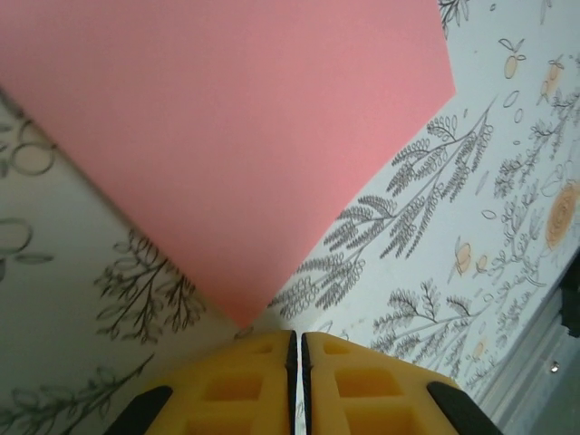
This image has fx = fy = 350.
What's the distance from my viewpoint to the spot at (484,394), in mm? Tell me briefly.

Along the camera's viewing axis, the spot at (484,394) is 204 mm out.

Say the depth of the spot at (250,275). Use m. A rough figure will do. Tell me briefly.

The range from the camera to the spot at (250,275) is 0.08 m.

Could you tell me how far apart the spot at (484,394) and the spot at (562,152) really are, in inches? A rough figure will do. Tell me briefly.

distance from the spot at (484,394) to the spot at (562,152) is roughly 6 in

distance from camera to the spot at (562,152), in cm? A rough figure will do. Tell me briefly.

The camera is separated from the spot at (562,152) by 18 cm.

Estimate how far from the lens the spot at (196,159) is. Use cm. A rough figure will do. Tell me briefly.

Seen from the camera, the spot at (196,159) lies at a depth of 7 cm.

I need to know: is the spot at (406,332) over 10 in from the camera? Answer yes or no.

no

